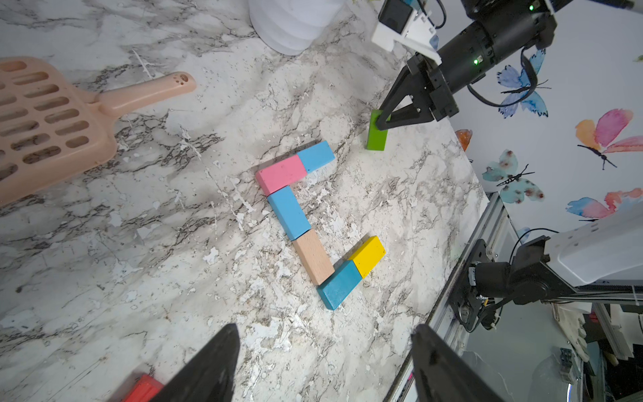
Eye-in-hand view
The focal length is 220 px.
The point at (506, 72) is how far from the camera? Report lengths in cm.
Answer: Approx. 54.0 centimeters
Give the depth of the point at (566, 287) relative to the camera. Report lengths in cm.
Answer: Approx. 32.1 centimeters
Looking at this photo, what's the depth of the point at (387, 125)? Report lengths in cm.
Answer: Approx. 32.6 centimeters
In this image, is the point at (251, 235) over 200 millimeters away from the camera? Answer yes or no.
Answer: Yes
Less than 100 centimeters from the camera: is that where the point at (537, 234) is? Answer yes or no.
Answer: Yes
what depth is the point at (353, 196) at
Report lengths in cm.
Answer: Approx. 35.5 centimeters
